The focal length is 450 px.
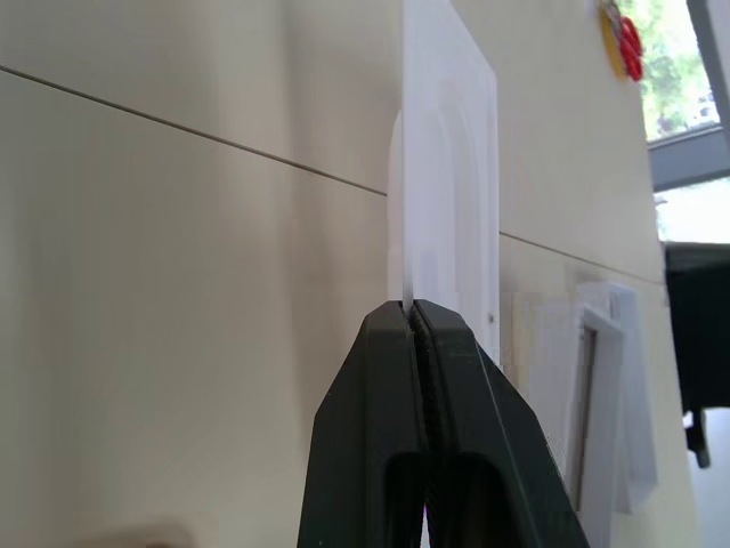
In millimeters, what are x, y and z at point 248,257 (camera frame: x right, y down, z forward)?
(-36, -6, 137)

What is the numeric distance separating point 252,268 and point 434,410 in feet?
0.291

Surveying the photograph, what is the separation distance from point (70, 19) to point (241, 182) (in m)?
0.056

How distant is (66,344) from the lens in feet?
0.326

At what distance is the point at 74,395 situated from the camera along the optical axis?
9.9cm

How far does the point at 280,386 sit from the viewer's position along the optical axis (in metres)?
0.140

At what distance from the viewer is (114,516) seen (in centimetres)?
10.3

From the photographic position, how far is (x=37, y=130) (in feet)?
0.329

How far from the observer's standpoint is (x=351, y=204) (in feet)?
0.561

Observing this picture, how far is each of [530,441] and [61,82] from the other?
4.92 inches

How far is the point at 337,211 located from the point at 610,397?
1.001 feet

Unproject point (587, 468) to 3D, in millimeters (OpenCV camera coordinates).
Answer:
(166, 144, 332)

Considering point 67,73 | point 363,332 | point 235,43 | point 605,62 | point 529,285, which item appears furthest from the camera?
point 605,62

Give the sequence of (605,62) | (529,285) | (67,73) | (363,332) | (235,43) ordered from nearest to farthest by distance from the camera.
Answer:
(363,332) → (67,73) → (235,43) → (529,285) → (605,62)

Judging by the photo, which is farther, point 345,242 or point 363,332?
point 345,242

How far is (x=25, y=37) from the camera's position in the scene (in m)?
0.101

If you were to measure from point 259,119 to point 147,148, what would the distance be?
4.0cm

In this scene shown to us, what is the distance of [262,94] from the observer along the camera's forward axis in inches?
5.81

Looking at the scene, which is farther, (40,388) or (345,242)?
(345,242)

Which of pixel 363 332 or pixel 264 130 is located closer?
pixel 363 332

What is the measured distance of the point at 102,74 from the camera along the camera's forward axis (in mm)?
112

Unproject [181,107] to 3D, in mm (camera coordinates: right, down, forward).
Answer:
(-52, -48, 127)

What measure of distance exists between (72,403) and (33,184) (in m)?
0.050
